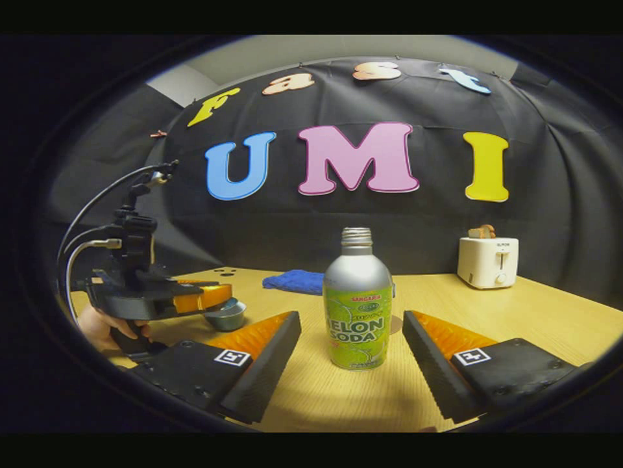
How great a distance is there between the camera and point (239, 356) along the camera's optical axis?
0.268 ft

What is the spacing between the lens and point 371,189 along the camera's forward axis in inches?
24.05

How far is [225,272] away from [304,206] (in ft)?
1.365

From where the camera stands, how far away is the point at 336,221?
2.167 ft

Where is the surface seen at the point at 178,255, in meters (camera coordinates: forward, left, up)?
(0.673, 0.516, -0.086)

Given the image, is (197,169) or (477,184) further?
(197,169)

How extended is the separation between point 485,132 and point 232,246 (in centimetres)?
105.1

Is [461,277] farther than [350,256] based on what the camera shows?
Yes

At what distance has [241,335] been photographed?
0.115 meters

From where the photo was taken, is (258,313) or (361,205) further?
(361,205)

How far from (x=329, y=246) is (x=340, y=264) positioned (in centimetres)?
49.5

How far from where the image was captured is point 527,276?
18.08 inches

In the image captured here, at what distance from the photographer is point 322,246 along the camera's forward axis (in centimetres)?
68.8

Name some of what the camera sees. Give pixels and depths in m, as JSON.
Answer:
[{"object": "teacup", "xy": [225, 316], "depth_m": 0.281}]

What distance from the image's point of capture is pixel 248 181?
680 mm

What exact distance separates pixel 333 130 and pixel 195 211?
60.5 centimetres

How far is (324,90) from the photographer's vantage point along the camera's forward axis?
1.991ft

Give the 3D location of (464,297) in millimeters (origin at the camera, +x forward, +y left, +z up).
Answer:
(385, -371, -180)
